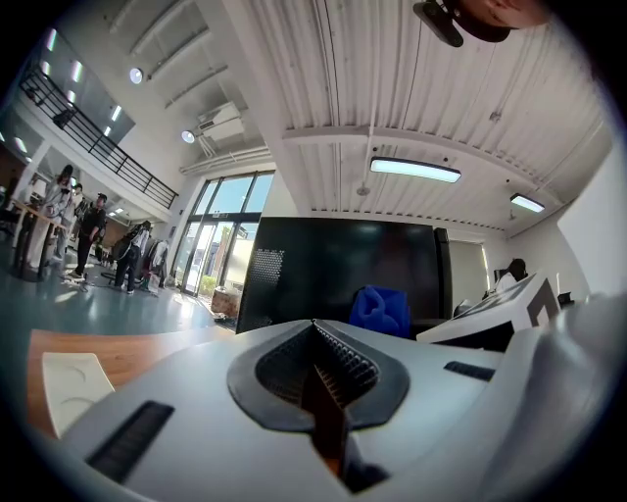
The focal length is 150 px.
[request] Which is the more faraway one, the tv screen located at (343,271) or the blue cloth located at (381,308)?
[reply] The tv screen
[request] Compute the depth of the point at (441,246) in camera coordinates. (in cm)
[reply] About 22.2 cm
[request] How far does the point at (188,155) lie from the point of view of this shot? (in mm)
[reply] About 4481 mm
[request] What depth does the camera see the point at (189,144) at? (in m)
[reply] About 4.205 m
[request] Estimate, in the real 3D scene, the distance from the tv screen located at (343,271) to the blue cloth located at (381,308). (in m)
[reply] About 0.097 m
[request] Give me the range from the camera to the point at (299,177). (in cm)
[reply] About 225.0 cm
